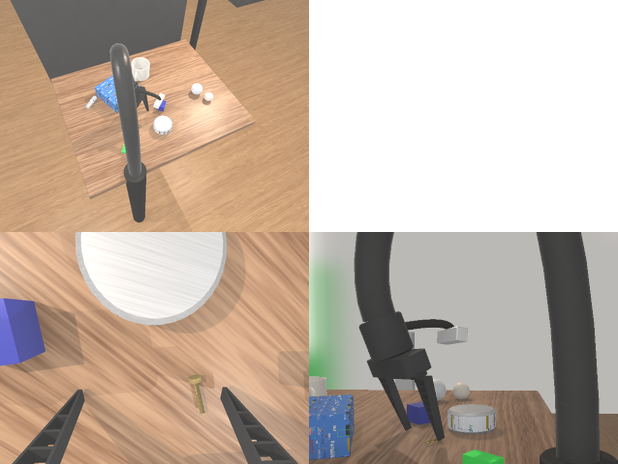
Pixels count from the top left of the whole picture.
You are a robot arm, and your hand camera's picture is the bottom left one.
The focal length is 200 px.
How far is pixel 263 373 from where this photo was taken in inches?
6.47

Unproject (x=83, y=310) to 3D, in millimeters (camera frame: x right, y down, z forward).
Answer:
(-51, -27, 142)

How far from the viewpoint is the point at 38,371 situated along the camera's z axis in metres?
0.147

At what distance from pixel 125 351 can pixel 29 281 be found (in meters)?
0.081

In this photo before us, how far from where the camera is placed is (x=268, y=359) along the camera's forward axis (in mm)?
162

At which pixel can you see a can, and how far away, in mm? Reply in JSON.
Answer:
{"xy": [151, 257], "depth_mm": 107}

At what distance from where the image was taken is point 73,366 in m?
0.149

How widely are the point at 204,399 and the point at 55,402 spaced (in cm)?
11.7

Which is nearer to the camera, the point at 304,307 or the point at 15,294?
the point at 15,294

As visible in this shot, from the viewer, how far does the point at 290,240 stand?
5.76 inches

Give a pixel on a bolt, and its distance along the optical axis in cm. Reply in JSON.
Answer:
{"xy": [195, 381], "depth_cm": 15.0}

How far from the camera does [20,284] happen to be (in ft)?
0.444

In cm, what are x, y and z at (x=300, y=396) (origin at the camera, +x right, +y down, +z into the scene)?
(12.7, 4.2, 17.2)

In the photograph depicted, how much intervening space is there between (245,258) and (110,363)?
0.129 metres

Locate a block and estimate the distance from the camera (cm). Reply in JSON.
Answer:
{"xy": [2, 333], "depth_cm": 10.9}

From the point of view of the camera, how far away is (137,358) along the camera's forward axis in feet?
0.499

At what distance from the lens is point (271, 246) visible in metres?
0.146

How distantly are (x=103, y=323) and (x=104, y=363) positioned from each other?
0.099 ft
